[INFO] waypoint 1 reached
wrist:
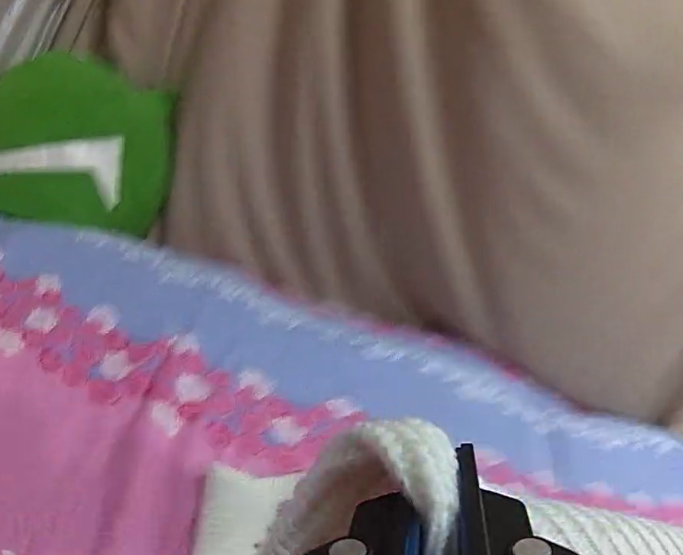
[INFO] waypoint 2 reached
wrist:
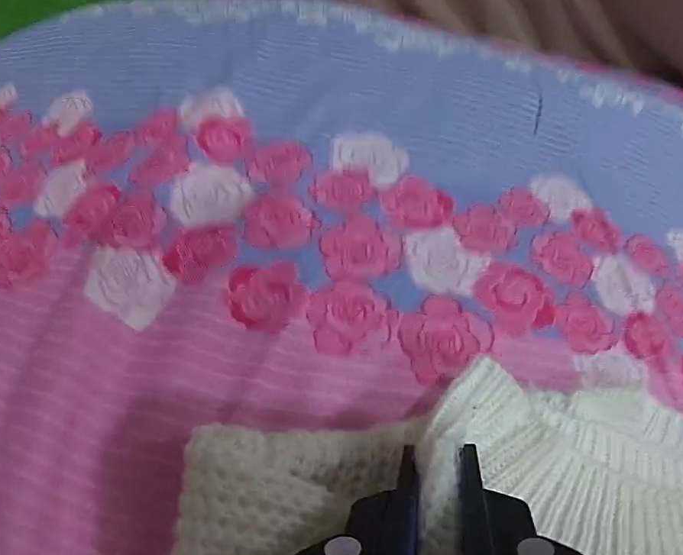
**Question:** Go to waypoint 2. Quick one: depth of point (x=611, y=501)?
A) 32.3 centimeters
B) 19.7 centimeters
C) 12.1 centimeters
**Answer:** C) 12.1 centimeters

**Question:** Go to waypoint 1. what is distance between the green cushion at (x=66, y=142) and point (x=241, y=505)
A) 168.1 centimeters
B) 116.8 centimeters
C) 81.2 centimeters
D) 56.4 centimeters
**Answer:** D) 56.4 centimeters

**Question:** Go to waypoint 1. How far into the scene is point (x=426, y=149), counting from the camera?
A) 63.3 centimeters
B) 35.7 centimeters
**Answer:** A) 63.3 centimeters

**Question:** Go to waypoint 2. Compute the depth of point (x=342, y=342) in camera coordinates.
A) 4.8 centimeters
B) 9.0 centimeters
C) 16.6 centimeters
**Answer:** C) 16.6 centimeters

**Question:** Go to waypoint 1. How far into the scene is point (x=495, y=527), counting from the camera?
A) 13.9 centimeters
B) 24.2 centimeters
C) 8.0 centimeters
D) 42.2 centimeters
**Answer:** C) 8.0 centimeters

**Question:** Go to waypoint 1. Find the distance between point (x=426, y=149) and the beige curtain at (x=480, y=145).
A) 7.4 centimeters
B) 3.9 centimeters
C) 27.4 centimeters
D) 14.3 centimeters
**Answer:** A) 7.4 centimeters

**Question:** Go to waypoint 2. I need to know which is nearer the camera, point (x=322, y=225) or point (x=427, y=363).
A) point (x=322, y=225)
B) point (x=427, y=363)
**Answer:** B) point (x=427, y=363)

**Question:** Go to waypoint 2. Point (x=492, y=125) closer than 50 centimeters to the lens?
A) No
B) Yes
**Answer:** B) Yes

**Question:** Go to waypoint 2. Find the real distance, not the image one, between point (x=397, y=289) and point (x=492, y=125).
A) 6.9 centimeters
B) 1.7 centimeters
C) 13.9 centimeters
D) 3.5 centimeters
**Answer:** C) 13.9 centimeters

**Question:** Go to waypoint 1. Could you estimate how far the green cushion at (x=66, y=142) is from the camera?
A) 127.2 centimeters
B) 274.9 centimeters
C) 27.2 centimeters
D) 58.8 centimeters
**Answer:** D) 58.8 centimeters

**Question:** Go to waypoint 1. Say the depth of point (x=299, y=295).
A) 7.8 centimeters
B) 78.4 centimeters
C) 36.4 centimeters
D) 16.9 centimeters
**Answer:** B) 78.4 centimeters

